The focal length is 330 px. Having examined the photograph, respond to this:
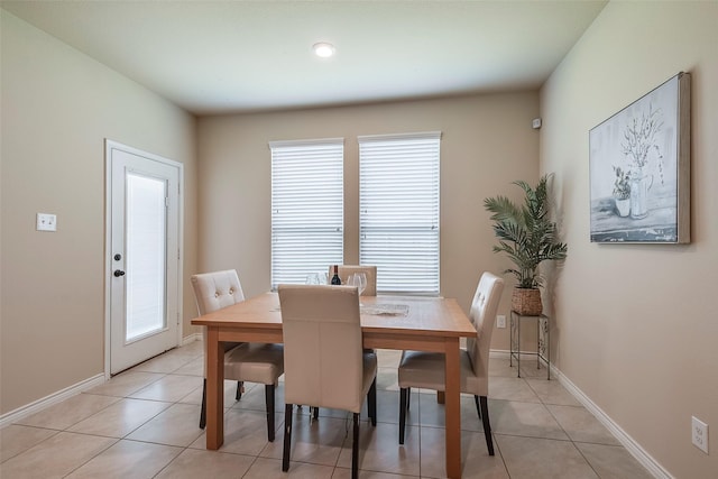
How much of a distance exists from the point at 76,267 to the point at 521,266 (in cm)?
370

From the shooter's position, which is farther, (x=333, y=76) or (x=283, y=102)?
(x=283, y=102)

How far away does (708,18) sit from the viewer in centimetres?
140

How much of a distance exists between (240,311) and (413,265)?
1.98 m

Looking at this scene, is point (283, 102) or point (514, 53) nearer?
point (514, 53)

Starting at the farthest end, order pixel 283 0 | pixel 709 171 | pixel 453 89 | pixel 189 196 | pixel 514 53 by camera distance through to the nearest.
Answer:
pixel 189 196 > pixel 453 89 > pixel 514 53 > pixel 283 0 > pixel 709 171

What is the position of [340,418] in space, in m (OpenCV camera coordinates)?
(-0.12, 1.20, 2.22)

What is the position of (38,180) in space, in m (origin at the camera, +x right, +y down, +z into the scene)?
(-2.26, -0.42, 2.34)

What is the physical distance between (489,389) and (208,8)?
3.43 meters

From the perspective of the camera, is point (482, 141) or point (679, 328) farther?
point (482, 141)

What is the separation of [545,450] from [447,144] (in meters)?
2.72

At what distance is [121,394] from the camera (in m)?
2.59

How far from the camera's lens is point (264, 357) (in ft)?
6.87

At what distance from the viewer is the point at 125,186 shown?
9.93ft

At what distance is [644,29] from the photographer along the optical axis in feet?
5.87

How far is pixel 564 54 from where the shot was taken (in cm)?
269

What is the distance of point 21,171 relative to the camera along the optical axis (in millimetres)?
2240

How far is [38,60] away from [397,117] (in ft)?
9.66

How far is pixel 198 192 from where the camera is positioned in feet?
13.1

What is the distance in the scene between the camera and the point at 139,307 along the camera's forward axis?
10.5 feet

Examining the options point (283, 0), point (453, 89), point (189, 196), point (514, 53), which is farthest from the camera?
point (189, 196)

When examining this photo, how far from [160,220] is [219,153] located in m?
1.05

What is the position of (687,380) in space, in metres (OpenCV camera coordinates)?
(1.49, 0.64, 1.51)
